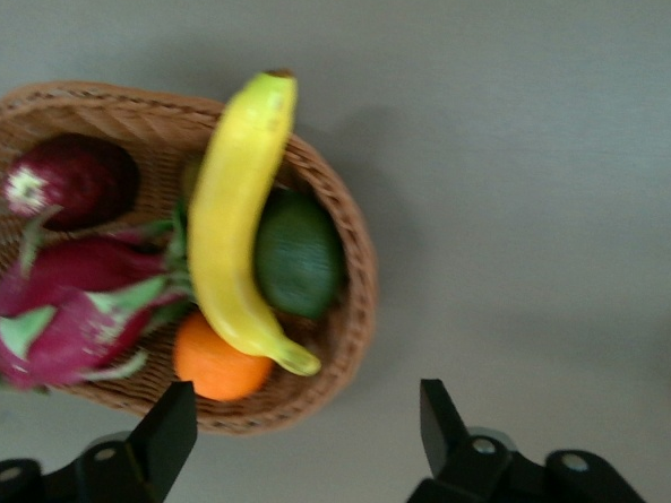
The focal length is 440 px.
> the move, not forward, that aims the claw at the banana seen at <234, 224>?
0.052 m left and 0.052 m up in the end effector's frame.
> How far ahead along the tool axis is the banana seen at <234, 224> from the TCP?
It's 0.118 m.
